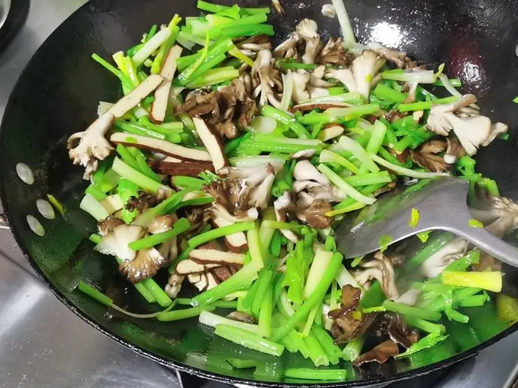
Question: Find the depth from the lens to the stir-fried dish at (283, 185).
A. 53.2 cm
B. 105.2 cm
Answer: A

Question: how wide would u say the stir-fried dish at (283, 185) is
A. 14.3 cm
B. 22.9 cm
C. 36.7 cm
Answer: B

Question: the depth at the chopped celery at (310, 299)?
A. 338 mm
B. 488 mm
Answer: B

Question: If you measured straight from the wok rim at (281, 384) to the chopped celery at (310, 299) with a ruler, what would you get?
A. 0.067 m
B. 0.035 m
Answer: A

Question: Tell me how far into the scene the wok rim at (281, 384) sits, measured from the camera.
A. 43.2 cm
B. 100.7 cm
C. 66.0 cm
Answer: A

